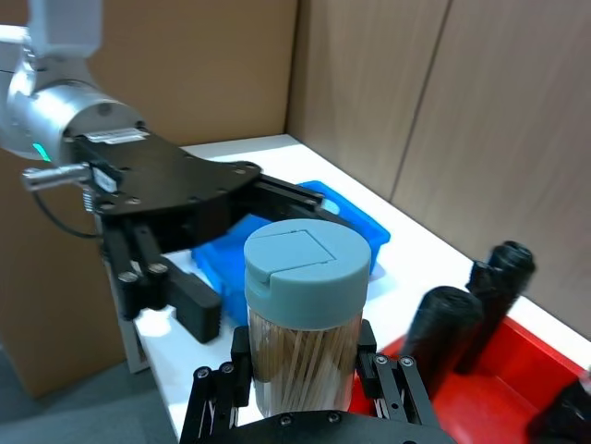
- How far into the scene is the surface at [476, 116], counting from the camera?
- approx. 21.3 inches
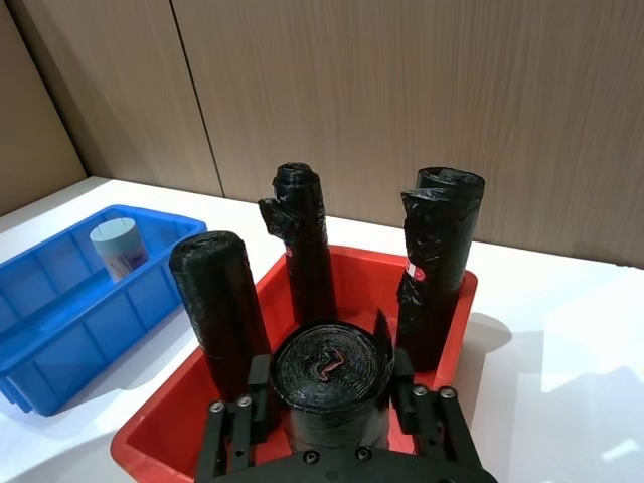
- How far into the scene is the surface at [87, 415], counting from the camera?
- approx. 13.4 inches
